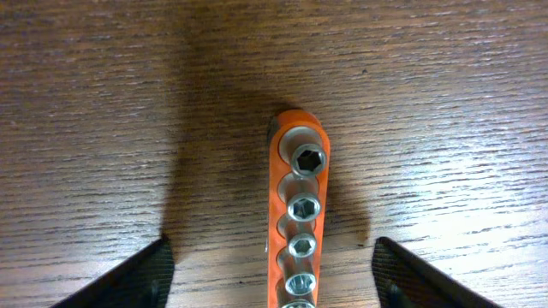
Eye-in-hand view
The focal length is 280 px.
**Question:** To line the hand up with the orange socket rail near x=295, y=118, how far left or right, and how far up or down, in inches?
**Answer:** right: 0.3, up: 1.9

